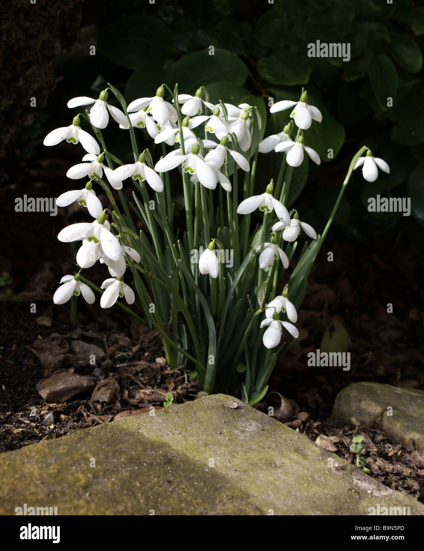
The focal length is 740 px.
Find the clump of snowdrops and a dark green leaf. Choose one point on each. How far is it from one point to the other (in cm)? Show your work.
Clump of snowdrops: pixel (209, 238), depth ≈ 46.5 cm
Dark green leaf: pixel (206, 70), depth ≈ 52.2 cm
Gap in the image plane ≈ 12.2 cm
Depth gap = 52.2 - 46.5 = 5.7 cm
Straight-line distance = √(gap in the image plane² + depth gap²) = √(12.2² + 5.7²) = 13.5 cm
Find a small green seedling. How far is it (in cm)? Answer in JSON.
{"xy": [357, 451], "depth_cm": 47.8}
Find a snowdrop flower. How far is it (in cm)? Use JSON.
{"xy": [92, 241], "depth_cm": 38.7}
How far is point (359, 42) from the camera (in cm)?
53.8
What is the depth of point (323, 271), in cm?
73.3
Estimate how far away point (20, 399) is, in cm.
46.0
